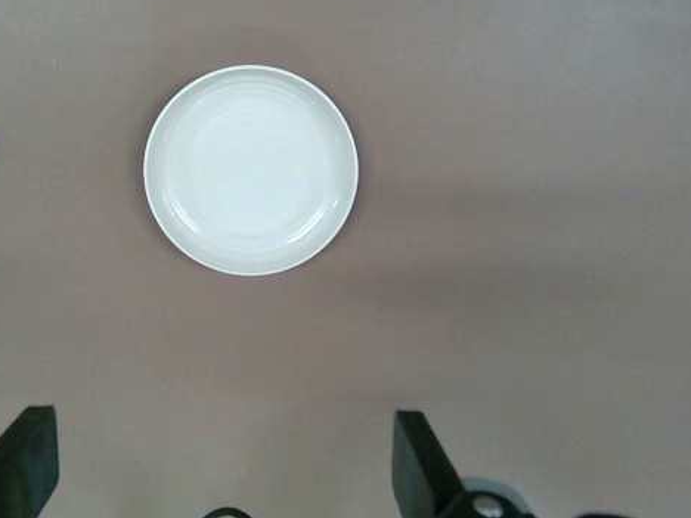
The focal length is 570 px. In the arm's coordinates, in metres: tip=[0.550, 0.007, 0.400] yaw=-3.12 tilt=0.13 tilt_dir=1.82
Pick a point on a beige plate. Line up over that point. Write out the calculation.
Beige plate: pixel (251, 170)
Where the gripper would land: (240, 178)
Offset right in the picture ~ 0.011 m
Offset up in the picture ~ 0.008 m
Picture right, in the arm's axes = (cos(yaw), sin(yaw)) = (cos(-3.12), sin(-3.12)) = (-1.000, -0.022)
Picture up, in the arm's axes = (-sin(yaw), cos(yaw)) = (0.022, -1.000)
Move = offset right * picture right + offset up * picture up = 0.011 * (-1.000, -0.022) + 0.008 * (0.022, -1.000) = (-0.011, -0.008) m
Goal = tip + move = (0.550, 0.007) + (-0.011, -0.008) = (0.539, -0.001) m
Distance to move = sqrt((-0.011)**2 + (-0.008)**2) = 0.014 m
Lined up before moving (within 0.02 m)? 0.014 < 0.02, so yes
